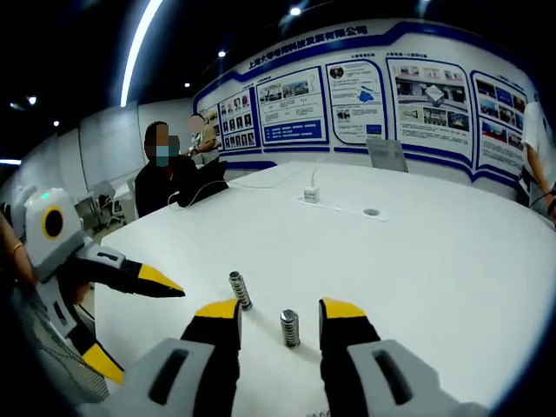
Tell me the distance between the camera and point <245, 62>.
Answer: Roughly 2.34 m.
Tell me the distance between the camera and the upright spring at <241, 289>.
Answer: Roughly 0.19 m.
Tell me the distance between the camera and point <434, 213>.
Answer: Roughly 0.36 m.
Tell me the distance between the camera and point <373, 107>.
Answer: Roughly 1.58 m.
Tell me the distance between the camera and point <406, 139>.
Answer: Roughly 1.51 m.
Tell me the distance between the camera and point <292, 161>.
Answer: Roughly 2.68 m.
